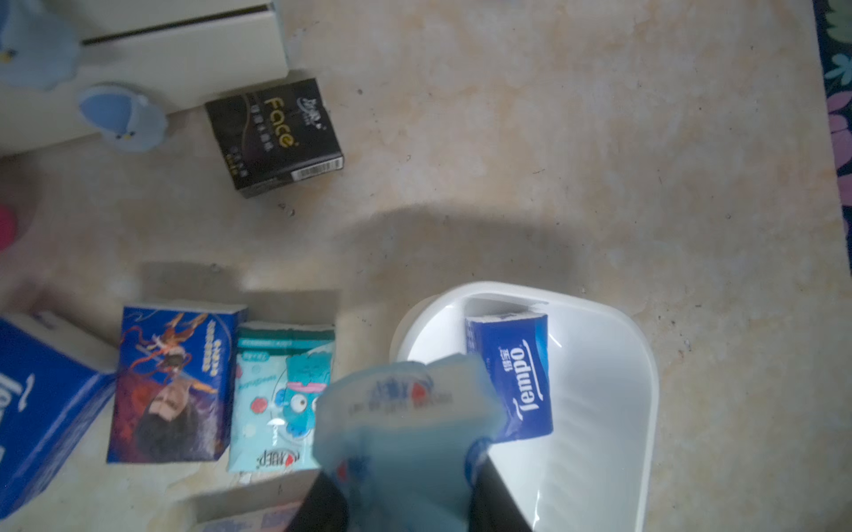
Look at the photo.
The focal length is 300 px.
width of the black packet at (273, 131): 0.06 m
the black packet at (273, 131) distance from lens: 0.17 m
